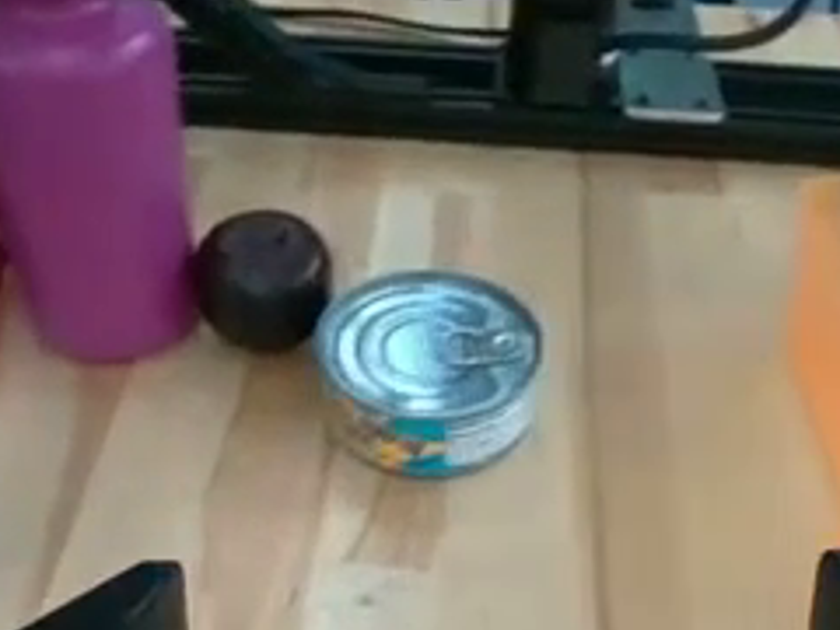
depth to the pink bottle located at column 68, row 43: 37.7 centimetres
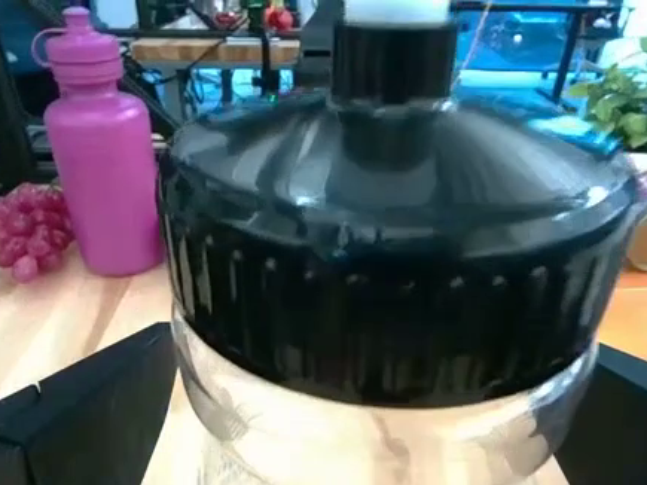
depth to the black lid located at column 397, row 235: 5.3 centimetres
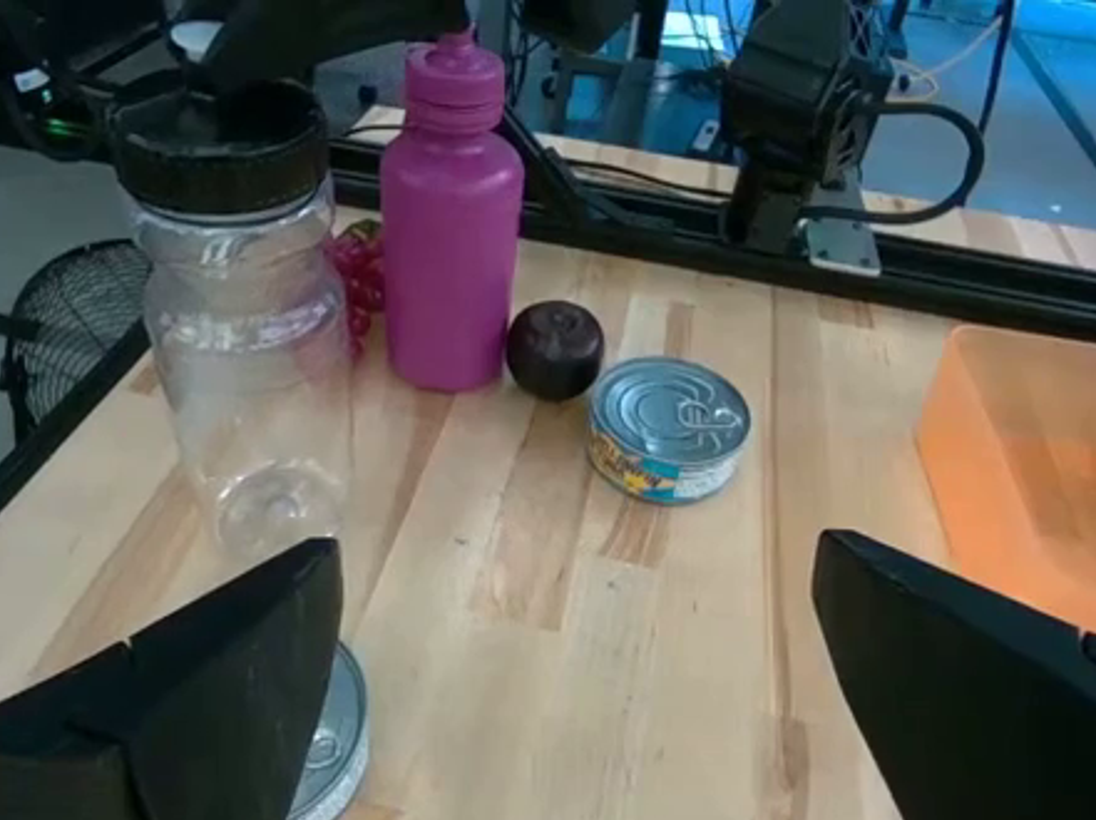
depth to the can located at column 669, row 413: 42.4 centimetres
